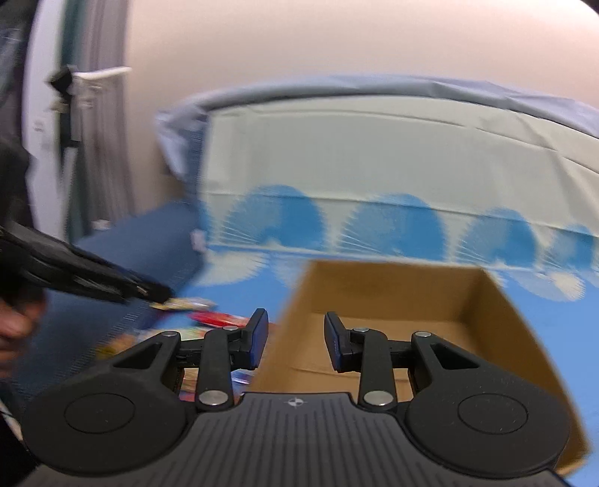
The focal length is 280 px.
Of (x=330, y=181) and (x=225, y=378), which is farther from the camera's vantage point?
(x=330, y=181)

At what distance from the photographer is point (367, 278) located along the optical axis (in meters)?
0.399

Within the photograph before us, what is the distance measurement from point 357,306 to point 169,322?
353 millimetres

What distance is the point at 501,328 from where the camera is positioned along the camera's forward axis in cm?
29.3

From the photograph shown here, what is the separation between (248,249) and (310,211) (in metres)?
0.193

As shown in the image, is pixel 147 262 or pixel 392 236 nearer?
pixel 147 262

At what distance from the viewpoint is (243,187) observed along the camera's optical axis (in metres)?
0.688

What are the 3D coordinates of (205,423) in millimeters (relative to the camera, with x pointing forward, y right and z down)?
(47, -19, 35)

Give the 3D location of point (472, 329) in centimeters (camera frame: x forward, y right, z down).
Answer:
(37.3, 28.1, 12.8)

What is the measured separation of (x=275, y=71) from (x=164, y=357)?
33.67 inches

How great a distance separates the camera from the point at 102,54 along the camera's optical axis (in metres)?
0.673

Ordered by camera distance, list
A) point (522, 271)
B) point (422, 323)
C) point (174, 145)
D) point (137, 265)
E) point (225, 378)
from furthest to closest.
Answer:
point (174, 145) → point (522, 271) → point (137, 265) → point (422, 323) → point (225, 378)

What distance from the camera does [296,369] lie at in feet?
1.120

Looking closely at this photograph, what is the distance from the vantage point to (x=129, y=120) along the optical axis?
0.876 meters

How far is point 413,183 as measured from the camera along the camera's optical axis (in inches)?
23.44

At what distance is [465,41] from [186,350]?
96.5 centimetres

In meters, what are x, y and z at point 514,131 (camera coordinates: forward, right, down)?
(0.501, 0.552, -0.303)

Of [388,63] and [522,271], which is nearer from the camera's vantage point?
[522,271]

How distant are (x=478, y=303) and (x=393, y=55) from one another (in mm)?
687

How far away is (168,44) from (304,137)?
701 millimetres

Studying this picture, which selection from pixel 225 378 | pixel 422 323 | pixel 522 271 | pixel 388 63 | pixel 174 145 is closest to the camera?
pixel 225 378

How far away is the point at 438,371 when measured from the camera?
6.4 cm

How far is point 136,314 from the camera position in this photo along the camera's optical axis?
0.445 meters
